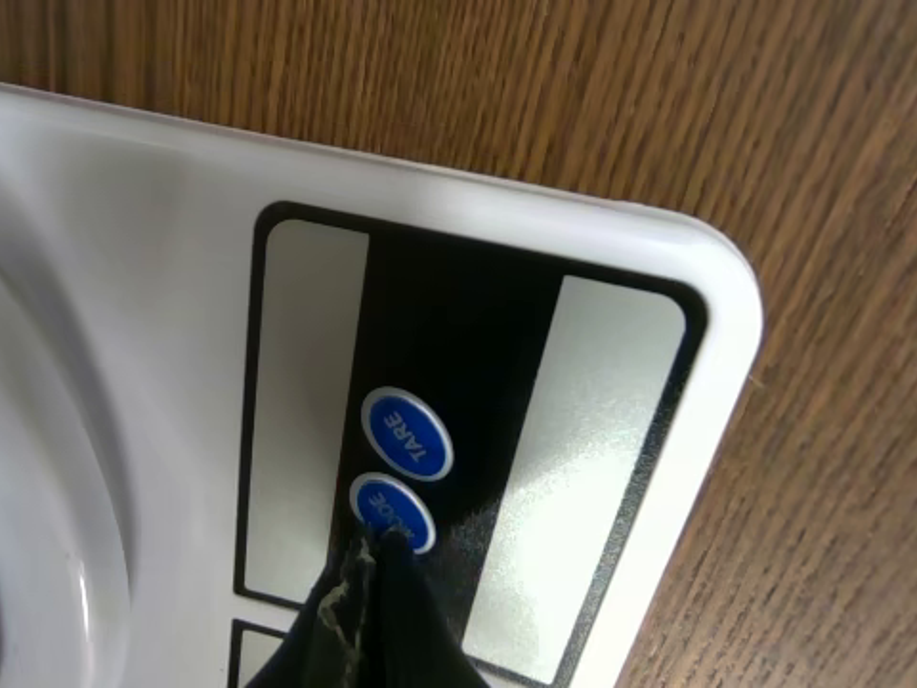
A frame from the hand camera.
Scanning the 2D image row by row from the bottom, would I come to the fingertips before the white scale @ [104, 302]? Yes.
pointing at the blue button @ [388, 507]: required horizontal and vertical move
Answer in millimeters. About 1 mm right and 11 mm up.
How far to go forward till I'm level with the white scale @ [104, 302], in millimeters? 15 mm.
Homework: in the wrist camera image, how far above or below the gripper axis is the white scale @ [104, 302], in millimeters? Estimate: 37 mm up.
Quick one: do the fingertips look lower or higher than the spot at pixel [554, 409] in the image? The fingertips are lower in the image.
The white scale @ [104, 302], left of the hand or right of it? I'd say left.
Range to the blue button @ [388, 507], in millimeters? 91 mm.
